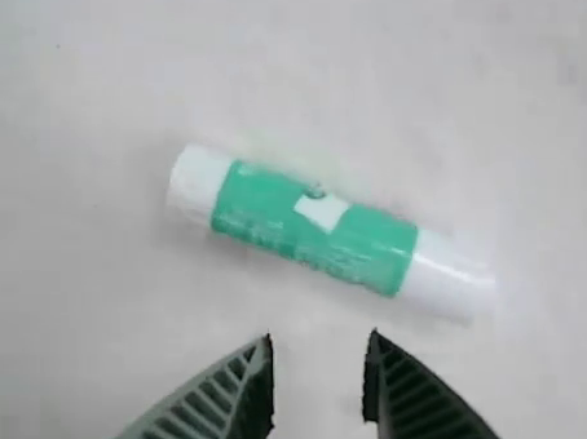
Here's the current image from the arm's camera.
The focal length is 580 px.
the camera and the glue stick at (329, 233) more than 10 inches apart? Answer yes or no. No.
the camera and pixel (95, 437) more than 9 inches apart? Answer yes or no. No.
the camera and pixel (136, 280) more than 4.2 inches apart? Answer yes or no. Yes.
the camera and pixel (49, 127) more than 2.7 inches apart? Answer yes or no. Yes.
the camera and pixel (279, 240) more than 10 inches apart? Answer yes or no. No.
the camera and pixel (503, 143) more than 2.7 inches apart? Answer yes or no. Yes.
